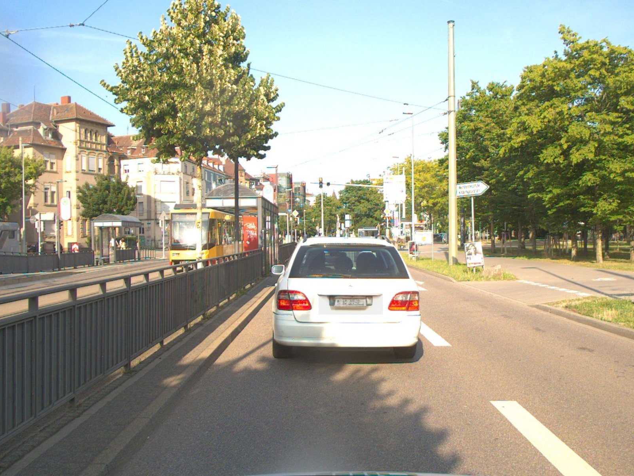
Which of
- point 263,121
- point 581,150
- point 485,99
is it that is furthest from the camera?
point 485,99

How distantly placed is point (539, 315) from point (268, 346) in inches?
240

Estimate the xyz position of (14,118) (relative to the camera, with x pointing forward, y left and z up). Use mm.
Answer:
(79339, 37123, 13978)

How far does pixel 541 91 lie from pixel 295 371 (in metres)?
26.8

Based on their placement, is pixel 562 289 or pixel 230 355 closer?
pixel 230 355

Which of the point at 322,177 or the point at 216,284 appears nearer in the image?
the point at 216,284

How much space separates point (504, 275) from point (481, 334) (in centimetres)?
1288

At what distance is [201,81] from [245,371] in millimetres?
6949

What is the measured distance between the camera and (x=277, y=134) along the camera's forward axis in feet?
44.7

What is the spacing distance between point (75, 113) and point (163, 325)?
78.6m

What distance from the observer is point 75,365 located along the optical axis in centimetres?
506

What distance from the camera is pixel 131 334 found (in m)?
6.48

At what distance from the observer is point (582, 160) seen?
28846 mm

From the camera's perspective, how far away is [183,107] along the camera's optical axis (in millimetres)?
12181

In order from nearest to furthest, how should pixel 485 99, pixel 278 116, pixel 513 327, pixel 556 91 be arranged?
1. pixel 513 327
2. pixel 278 116
3. pixel 556 91
4. pixel 485 99

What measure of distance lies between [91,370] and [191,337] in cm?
342

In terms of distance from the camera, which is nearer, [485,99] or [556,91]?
[556,91]

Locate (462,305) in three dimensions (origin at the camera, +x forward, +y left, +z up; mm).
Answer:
(14263, -3250, -1443)

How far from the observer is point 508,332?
1010 centimetres

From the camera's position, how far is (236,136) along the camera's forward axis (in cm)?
1252

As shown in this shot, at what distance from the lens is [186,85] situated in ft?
41.4

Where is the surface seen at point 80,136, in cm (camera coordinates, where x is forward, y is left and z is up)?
(7983, 2929, 1199)

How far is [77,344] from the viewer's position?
17.0ft
